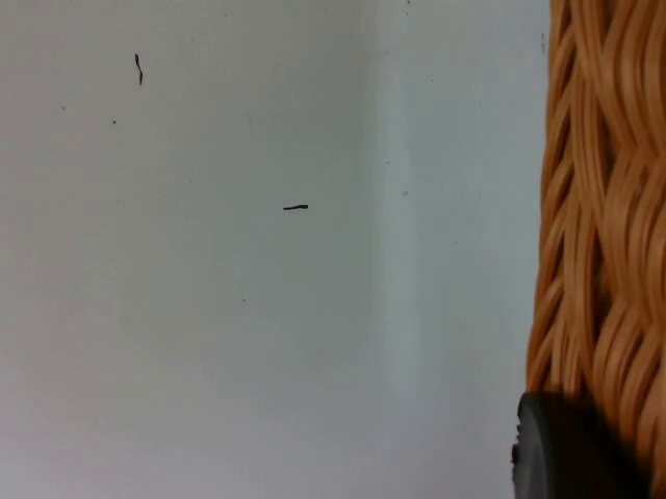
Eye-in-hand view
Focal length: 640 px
Tell me how far it is between the surface at x=366, y=81 and the surface at x=225, y=84.
[a] 0.153 metres [b] 0.078 metres [c] 0.298 metres [d] 0.040 metres
Answer: b
What is the direct line distance between the surface at x=251, y=467 and the surface at x=295, y=313?
[a] 0.060 metres [b] 0.040 metres [c] 0.089 metres [d] 0.026 metres
Answer: c
How far off is the surface at x=41, y=292 from whoever took this picture?
[a] 0.641 metres [b] 0.301 metres
Answer: b
What's the distance to the surface at x=225, y=84 from the camera position?
[a] 1.105 metres [b] 0.594 metres [c] 0.172 metres [d] 0.320 metres
Answer: d
